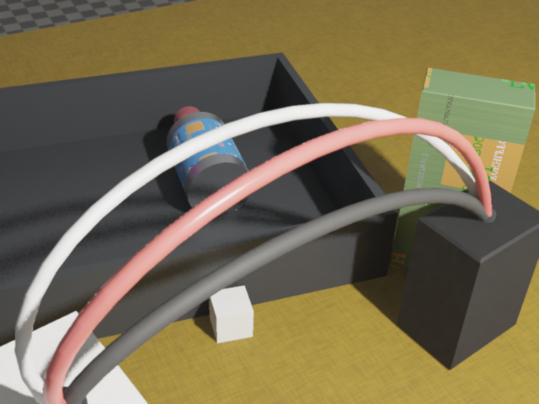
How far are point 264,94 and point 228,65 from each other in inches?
2.46

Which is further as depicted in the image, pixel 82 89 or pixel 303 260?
pixel 82 89

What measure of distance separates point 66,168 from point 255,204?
206 mm

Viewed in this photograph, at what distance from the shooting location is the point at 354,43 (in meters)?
1.060

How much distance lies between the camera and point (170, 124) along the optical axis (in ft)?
2.861

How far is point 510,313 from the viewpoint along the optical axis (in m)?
0.633

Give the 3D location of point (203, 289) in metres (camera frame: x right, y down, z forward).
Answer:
(-0.032, 0.043, 0.373)

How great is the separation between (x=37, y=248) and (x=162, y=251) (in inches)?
17.15

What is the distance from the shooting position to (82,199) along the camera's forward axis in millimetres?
765

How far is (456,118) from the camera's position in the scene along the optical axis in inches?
23.56

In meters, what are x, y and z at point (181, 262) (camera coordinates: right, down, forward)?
(-0.070, 0.048, 0.607)

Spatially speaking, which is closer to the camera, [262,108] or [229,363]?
[229,363]

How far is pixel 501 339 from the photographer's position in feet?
2.112

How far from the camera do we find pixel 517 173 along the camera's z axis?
0.832 m

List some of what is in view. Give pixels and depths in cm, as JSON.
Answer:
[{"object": "cube", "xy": [231, 314], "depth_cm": 61.5}]

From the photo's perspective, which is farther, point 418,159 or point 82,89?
point 82,89

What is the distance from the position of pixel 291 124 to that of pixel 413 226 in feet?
0.775

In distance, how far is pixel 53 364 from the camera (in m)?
0.323
